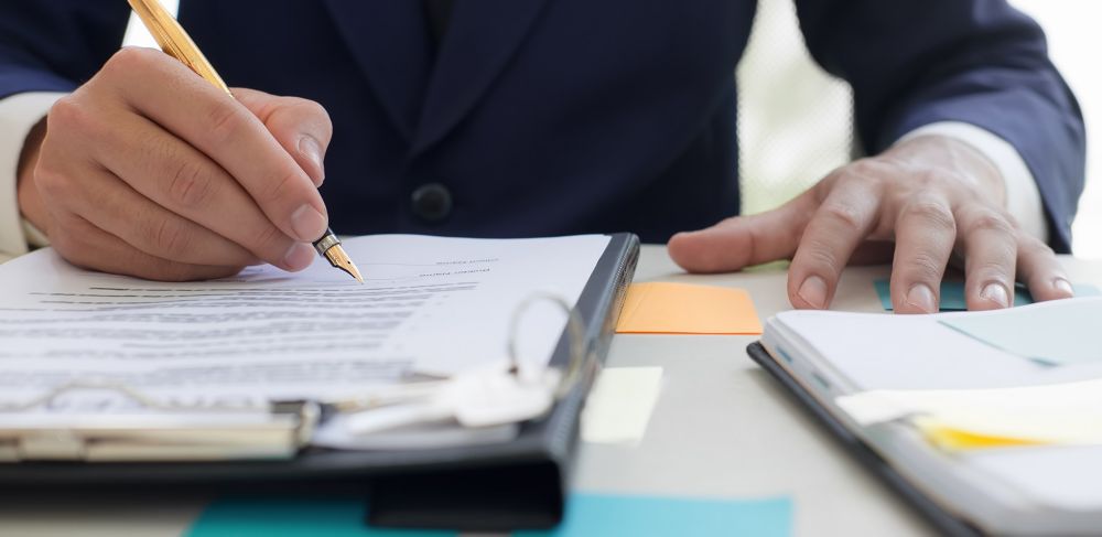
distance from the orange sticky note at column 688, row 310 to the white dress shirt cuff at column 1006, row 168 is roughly 24.0 cm
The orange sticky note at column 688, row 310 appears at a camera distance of 62.2 cm.
